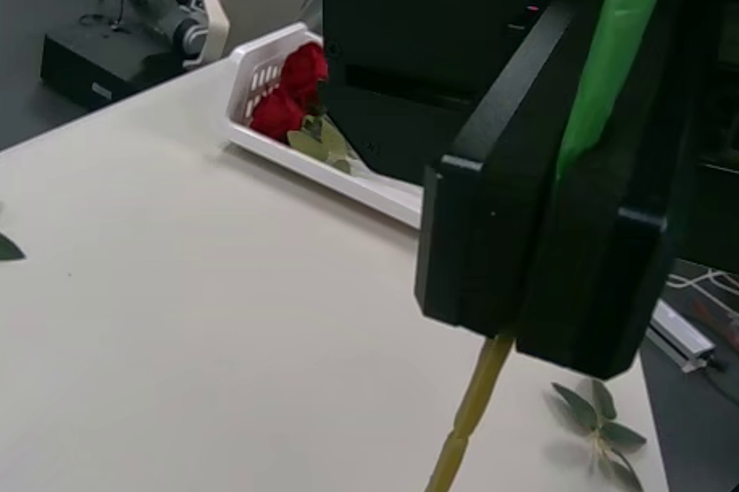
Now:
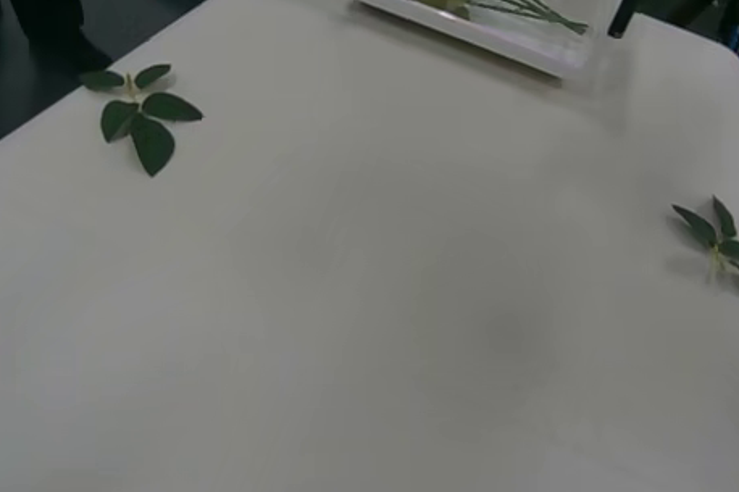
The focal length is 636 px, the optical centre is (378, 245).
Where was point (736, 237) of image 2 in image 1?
[616, 420]
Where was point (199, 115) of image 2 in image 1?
[19, 254]
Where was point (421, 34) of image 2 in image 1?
[298, 183]
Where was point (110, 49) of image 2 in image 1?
out of view
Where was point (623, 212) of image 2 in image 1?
[501, 389]
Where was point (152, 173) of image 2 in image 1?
out of view
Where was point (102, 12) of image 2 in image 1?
out of view
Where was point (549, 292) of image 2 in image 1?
[416, 489]
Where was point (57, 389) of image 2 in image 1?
out of view
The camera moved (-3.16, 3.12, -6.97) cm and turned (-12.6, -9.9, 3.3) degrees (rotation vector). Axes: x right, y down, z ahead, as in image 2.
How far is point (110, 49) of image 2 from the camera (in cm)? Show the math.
Same point in image 1: out of view, so can't triangulate
Depth by eye: about 195.9 cm
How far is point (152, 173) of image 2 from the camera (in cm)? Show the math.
Same point in image 1: out of view, so can't triangulate
Depth by eye: about 55.2 cm
